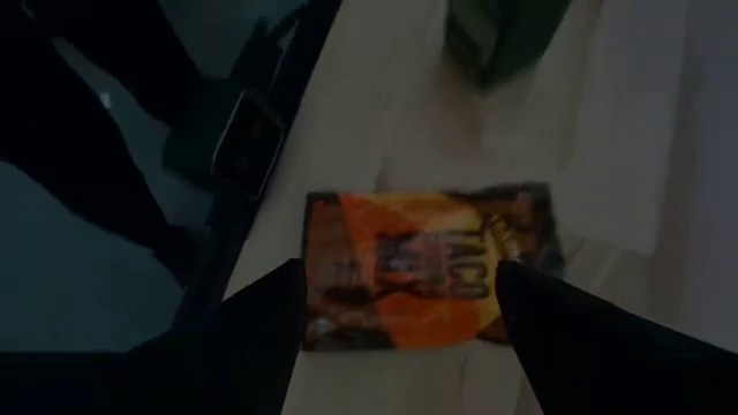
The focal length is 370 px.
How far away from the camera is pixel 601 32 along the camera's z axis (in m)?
0.206

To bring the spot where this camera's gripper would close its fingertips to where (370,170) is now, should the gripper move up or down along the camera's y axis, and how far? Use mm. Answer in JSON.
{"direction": "up", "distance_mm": 39}

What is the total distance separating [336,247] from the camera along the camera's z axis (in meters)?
0.175

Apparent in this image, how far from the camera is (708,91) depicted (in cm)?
19.2

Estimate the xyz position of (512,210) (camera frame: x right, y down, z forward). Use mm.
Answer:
(69, 1, 180)

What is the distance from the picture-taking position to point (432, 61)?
0.690 ft

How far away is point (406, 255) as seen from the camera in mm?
171

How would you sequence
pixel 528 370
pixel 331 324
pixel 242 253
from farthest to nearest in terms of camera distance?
pixel 242 253, pixel 331 324, pixel 528 370

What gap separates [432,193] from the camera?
190 mm

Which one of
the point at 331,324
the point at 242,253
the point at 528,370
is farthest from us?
the point at 242,253

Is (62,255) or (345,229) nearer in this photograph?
(345,229)

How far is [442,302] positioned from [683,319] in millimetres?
110

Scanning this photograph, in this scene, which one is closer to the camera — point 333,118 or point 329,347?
point 329,347

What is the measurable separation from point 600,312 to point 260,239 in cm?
15.7

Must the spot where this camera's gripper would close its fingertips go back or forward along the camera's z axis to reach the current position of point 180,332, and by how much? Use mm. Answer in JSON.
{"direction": "back", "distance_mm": 45}

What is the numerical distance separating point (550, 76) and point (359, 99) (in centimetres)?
10.5

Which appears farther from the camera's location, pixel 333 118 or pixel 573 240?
pixel 333 118

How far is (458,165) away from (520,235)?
4.7cm

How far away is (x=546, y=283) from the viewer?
3.41 inches

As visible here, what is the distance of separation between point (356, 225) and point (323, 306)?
40 mm

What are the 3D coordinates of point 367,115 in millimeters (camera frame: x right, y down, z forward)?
(-2, -51, 205)

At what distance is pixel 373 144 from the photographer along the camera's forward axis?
0.201 meters

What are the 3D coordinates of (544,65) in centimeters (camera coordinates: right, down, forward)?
(9.6, -8.0, 20.4)

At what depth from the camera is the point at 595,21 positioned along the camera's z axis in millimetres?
208

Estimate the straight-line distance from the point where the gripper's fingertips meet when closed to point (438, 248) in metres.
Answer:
0.066

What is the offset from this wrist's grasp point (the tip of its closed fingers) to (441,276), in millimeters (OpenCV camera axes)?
(21, 11, 58)

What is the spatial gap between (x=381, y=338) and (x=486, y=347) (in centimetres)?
4.9
